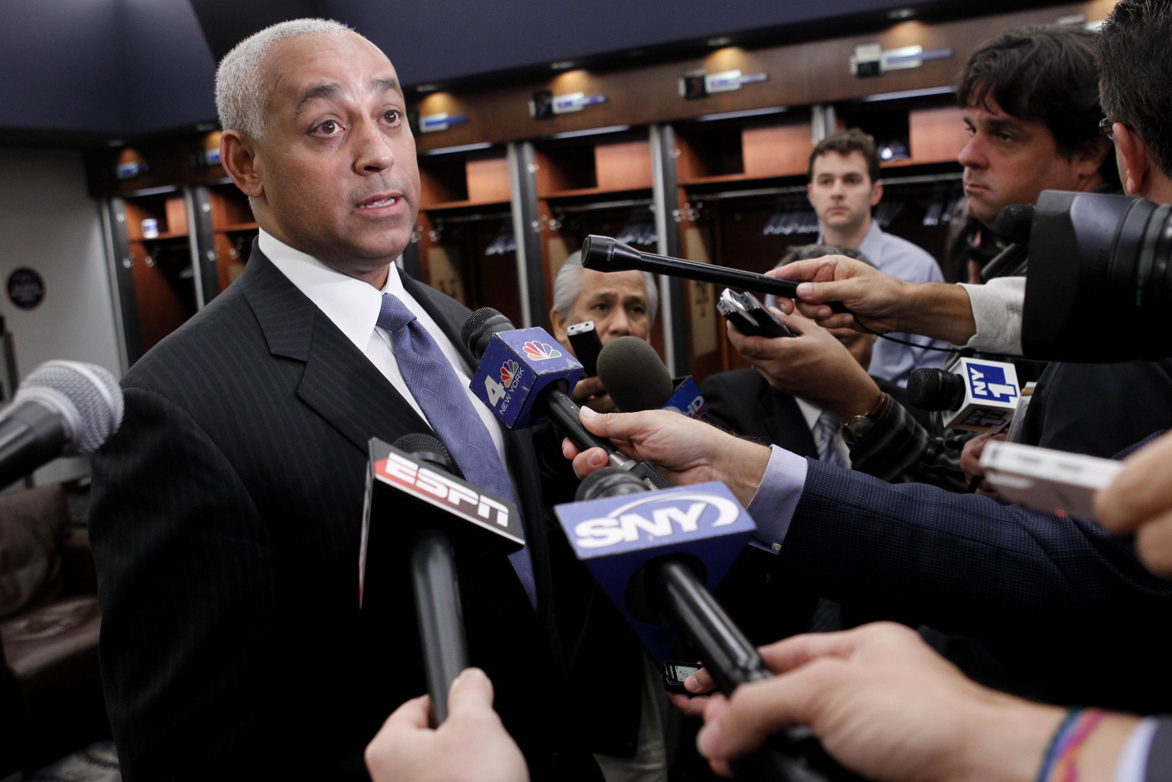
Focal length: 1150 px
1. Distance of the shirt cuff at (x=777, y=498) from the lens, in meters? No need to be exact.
0.89 m
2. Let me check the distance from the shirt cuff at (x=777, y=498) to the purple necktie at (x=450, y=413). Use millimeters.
303 mm
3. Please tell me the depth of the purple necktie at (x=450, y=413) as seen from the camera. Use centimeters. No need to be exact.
101 cm
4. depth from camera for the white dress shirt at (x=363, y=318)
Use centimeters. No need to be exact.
102 cm
